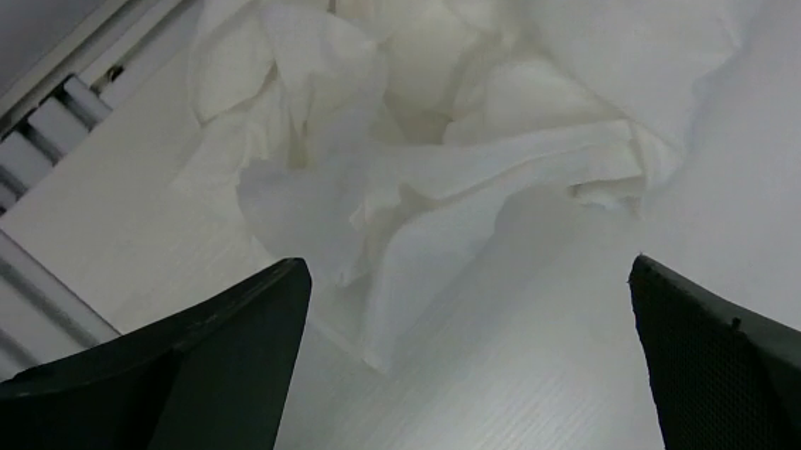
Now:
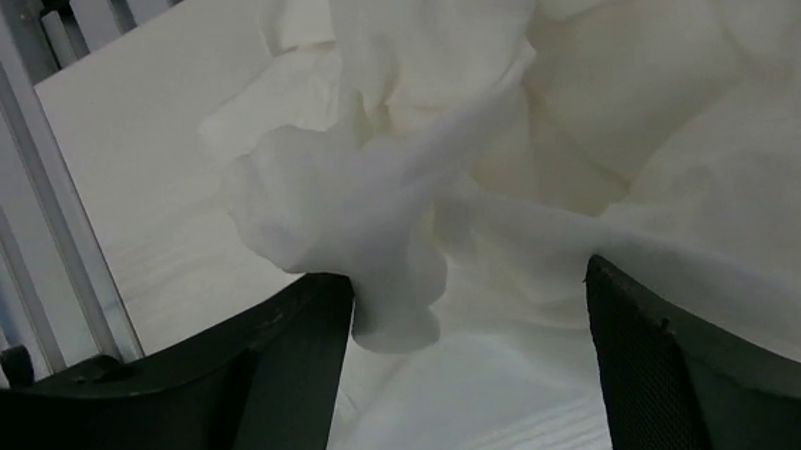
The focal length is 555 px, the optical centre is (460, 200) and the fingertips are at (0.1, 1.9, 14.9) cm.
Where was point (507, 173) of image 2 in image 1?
[387, 137]
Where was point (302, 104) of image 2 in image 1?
[244, 145]
